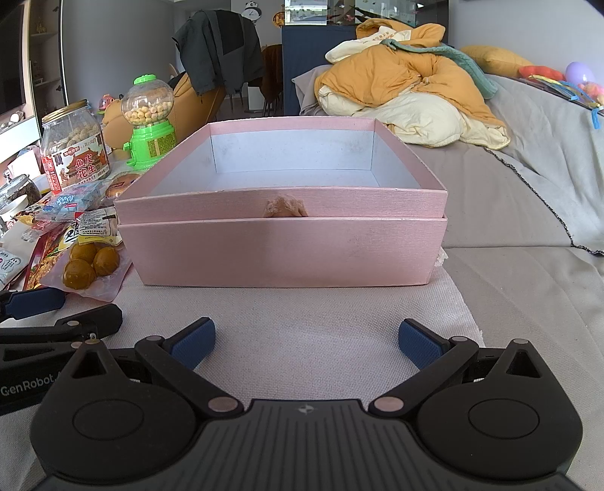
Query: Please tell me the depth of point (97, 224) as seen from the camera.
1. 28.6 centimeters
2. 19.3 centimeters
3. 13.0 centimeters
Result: 2
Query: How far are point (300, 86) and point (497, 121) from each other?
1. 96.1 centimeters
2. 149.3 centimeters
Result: 1
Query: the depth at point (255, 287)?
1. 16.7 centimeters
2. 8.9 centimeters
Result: 1
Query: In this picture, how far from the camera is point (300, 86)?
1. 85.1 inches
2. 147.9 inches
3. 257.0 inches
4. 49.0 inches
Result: 4
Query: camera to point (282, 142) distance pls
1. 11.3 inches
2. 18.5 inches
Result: 1
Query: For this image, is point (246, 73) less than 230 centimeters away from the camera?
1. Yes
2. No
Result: 1
